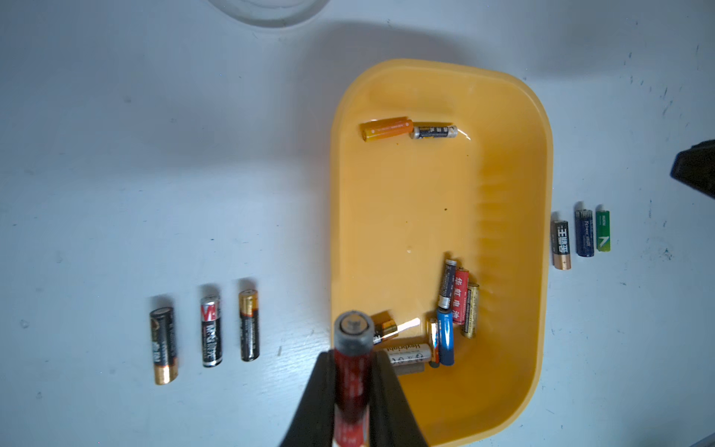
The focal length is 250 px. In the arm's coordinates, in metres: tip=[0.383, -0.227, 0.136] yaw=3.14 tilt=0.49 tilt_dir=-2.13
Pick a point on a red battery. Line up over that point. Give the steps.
Red battery: pixel (352, 381)
Where the gripper would land: (354, 361)
Error right in the picture ≈ -0.005 m
Error up in the picture ≈ 0.003 m
Picture right, in the arm's axes = (cos(yaw), sin(yaw)) = (cos(3.14), sin(3.14)) = (-1.000, 0.002)
Picture up, in the arm's axes = (-sin(yaw), cos(yaw)) = (-0.002, -1.000)
Move = error right × picture right + error up × picture up = -0.005 × (-1.000, 0.002) + 0.003 × (-0.002, -1.000) = (0.005, -0.003) m
Goal = tip + move = (0.383, -0.227) + (0.005, -0.003) = (0.388, -0.230) m
Distance to move = √(0.005² + (-0.003)²) = 0.006 m
Lined up before moving (within 0.02 m)? 0.006 < 0.02, so yes
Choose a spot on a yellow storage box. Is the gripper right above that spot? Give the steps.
Yellow storage box: pixel (406, 200)
Where the gripper would land: (354, 361)
Error right in the picture ≈ 0.081 m
Error up in the picture ≈ 0.058 m
Picture right, in the arm's axes = (cos(yaw), sin(yaw)) = (cos(3.14), sin(3.14)) = (-1.000, 0.002)
Picture up, in the arm's axes = (-sin(yaw), cos(yaw)) = (-0.002, -1.000)
Move = error right × picture right + error up × picture up = 0.081 × (-1.000, 0.002) + 0.058 × (-0.002, -1.000) = (-0.081, -0.058) m
Goal = tip + move = (0.383, -0.227) + (-0.081, -0.058) = (0.302, -0.285) m
Distance to move = √((-0.081)² + (-0.058)²) = 0.100 m
Lined up (within 0.02 m)? 0.100 ≥ 0.02, so no
